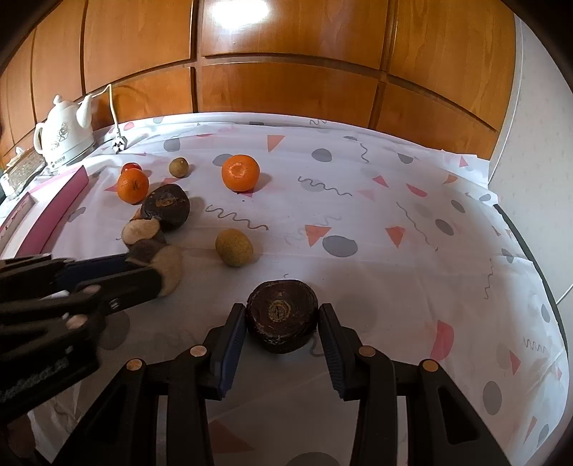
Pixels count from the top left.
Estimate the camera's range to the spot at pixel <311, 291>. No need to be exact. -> 12 cm
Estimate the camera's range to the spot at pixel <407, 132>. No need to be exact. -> 38 cm
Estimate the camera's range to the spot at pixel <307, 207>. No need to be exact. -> 22 cm
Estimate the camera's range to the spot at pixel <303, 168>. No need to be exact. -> 28 cm
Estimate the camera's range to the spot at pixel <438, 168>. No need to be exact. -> 29 cm
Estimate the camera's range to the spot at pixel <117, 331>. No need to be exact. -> 11 cm
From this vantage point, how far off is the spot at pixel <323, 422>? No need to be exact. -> 9 cm
